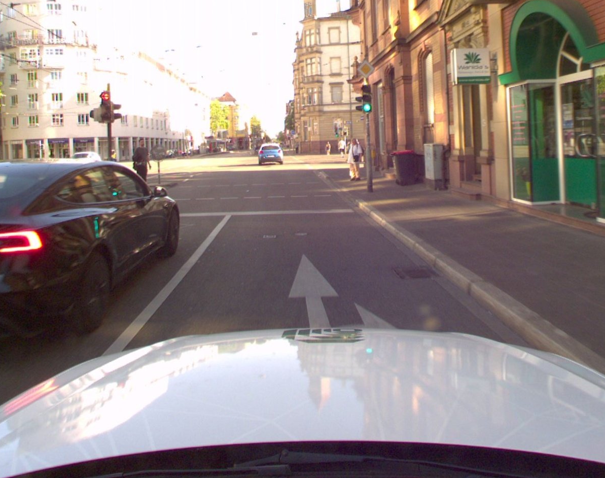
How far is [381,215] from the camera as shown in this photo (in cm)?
995

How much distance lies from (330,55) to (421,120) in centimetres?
5031

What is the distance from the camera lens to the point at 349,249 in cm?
735

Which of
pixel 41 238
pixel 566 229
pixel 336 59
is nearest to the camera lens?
pixel 41 238

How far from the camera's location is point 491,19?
30.6ft

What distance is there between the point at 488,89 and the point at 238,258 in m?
6.85

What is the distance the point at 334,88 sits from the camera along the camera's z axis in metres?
62.5

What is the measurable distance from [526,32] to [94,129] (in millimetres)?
65896

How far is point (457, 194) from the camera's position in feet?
38.9

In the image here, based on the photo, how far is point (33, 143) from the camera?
2396 inches

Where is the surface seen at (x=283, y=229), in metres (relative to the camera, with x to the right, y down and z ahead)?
(-0.34, -0.22, 9.20)

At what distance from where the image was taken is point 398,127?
17.3 m

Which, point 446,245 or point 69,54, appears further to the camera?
point 69,54

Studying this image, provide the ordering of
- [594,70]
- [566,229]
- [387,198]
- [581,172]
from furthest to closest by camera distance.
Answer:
1. [387,198]
2. [581,172]
3. [566,229]
4. [594,70]

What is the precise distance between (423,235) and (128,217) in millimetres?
4493

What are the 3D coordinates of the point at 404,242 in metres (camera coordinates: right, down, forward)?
(1.57, 0.02, 7.64)

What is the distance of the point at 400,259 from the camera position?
6.67 metres

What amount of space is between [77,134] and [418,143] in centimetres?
5939

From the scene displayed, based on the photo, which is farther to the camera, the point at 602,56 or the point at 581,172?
the point at 581,172

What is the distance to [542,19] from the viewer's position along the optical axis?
7.61 metres

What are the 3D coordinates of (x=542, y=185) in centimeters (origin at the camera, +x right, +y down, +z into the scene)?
(438, -97, 884)

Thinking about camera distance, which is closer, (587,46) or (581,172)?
(587,46)

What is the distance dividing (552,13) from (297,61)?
73683mm
